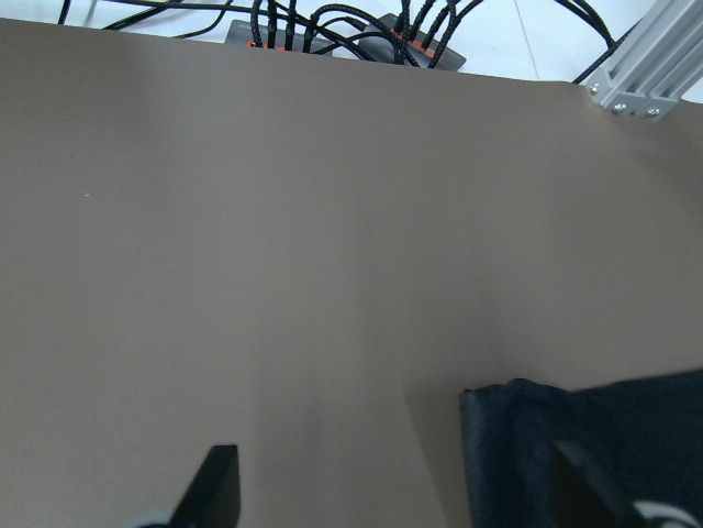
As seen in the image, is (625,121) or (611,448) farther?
(625,121)

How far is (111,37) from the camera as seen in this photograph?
34.9 cm

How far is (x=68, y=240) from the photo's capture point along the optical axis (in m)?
0.282

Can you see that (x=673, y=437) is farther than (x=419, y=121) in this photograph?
No

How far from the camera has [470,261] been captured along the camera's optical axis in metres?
0.335

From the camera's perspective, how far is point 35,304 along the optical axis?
0.864 feet

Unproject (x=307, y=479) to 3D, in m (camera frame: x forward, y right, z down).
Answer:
(0.255, -0.023, 0.106)

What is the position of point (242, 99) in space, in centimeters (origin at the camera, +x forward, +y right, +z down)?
(35.0, -7.5, -11.4)

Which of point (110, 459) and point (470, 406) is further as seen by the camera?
point (470, 406)

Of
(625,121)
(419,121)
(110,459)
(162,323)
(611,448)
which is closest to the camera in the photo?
(110,459)

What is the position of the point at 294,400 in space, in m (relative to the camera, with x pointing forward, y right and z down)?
(0.270, -0.030, 0.071)

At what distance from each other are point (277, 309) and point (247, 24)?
0.281 m

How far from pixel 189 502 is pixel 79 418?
0.174 meters

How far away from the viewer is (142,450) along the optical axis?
244 millimetres

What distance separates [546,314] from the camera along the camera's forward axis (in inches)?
13.02

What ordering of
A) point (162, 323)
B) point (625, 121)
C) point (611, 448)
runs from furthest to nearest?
point (625, 121) > point (611, 448) > point (162, 323)

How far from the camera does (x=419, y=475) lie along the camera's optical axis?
26.8 cm

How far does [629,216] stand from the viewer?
1.262 ft

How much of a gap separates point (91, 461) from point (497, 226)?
0.276 metres

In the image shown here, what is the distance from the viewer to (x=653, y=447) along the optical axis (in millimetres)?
310

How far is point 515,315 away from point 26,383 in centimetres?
27.4

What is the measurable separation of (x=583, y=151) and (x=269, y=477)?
0.332 meters

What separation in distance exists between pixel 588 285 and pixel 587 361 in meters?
0.054
